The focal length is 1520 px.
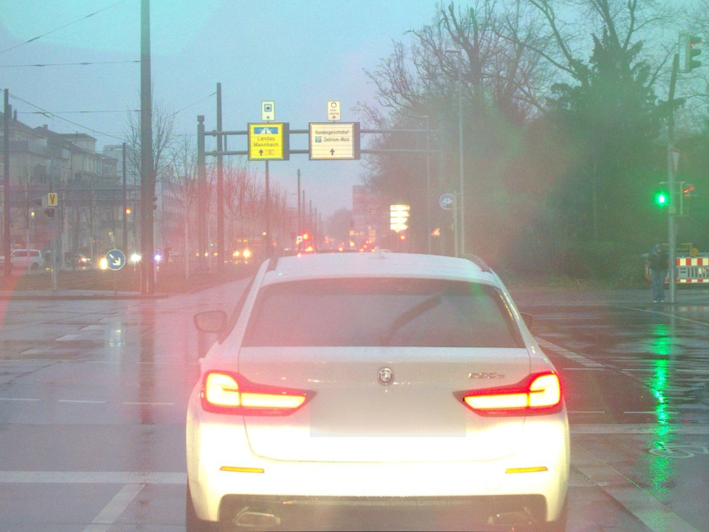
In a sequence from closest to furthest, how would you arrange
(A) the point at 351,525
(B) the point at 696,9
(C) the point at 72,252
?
(A) the point at 351,525 → (B) the point at 696,9 → (C) the point at 72,252

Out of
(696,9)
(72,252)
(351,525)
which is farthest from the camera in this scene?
(72,252)

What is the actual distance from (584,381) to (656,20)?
10.8 metres

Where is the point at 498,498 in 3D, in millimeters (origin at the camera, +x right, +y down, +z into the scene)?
(608, 975, 6400)

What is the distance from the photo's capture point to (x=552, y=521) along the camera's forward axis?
6410mm

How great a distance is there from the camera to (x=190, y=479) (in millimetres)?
6477

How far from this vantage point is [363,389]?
6443 millimetres

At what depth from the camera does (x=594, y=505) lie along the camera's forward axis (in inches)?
253

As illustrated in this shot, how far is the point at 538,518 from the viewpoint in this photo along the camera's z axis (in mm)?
6410

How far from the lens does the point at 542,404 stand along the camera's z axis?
21.2 ft

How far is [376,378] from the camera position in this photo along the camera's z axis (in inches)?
254

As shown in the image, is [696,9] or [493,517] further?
[696,9]

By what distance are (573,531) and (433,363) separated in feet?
3.00

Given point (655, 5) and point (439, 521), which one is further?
point (655, 5)

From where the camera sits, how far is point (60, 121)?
1907 inches

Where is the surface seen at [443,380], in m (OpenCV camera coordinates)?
(0.38, 0.48, 6.43)

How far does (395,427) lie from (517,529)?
67 cm

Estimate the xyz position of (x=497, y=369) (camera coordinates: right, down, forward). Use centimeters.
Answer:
(61, 44, 647)

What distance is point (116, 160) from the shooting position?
44721 millimetres

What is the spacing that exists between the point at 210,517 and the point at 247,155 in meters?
63.3

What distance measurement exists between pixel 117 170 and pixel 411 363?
43441 millimetres

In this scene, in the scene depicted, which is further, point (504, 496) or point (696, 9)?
point (696, 9)

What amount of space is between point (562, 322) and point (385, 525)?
1.14 metres
